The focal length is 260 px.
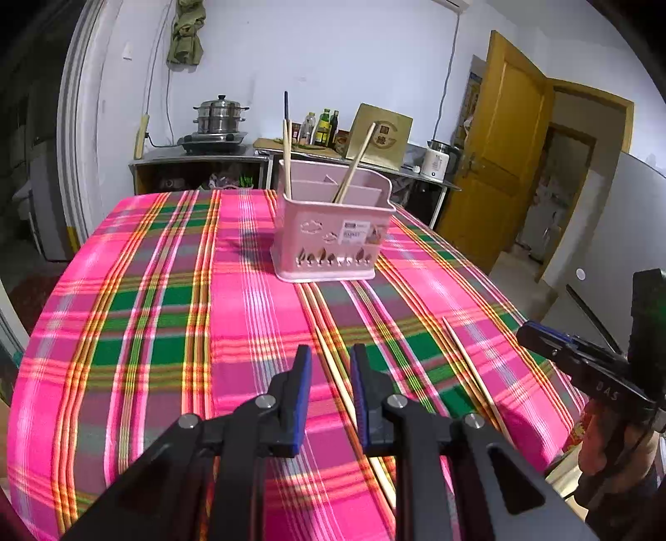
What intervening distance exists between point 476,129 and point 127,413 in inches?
72.21

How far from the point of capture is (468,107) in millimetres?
1347

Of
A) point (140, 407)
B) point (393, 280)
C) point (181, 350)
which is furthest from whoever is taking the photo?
point (393, 280)

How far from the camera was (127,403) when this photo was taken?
0.491 feet

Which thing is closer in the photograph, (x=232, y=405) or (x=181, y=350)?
(x=232, y=405)

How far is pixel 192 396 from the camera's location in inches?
7.02

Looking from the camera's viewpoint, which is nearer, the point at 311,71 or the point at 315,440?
the point at 315,440

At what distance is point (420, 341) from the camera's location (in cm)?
28.4

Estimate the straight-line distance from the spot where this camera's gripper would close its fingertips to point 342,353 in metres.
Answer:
0.126

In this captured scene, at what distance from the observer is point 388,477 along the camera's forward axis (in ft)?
0.510

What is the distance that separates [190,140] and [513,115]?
78.17 inches

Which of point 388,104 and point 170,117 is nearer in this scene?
point 170,117

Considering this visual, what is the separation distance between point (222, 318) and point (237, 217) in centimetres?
26.6

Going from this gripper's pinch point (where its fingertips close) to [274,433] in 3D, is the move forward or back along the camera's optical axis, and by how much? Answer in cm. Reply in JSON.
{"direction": "back", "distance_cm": 6.2}

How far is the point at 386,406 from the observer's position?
74 millimetres

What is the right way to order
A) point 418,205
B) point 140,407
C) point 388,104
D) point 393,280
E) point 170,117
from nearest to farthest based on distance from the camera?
point 140,407 → point 393,280 → point 170,117 → point 388,104 → point 418,205

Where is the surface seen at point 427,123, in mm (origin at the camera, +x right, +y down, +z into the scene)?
(700, -1159, 1462)

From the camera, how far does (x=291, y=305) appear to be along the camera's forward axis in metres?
0.293

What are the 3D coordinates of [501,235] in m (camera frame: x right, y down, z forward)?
(1.458, -0.423, 1.784)

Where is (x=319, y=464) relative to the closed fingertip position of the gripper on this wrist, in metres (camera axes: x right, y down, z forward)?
(-0.007, 0.100, 0.029)

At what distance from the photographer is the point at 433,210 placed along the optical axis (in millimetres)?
1463

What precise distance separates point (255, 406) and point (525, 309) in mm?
2501

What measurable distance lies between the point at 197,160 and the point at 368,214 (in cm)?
105.7

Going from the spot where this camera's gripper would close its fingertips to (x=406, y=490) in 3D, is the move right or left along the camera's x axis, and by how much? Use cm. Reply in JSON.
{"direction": "right", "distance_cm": 1.8}

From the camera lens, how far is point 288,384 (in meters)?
0.091

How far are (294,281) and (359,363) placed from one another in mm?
239

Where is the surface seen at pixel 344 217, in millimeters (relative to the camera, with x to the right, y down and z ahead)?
(18, -81, 297)
